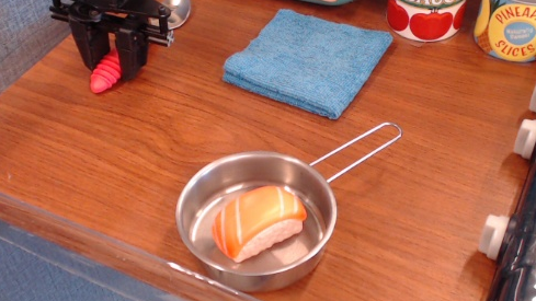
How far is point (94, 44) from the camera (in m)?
0.531
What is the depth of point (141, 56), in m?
0.539
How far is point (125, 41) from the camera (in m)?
0.504
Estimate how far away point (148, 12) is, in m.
0.489
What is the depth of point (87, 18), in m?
0.511
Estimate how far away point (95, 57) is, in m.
0.539
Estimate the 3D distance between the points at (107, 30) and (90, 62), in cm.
3.6
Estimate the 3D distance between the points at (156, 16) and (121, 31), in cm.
3.2
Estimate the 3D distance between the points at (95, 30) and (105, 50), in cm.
2.7
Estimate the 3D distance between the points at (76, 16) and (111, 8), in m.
0.035
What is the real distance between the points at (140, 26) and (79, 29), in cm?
4.9
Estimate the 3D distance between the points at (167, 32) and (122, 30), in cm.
3.4
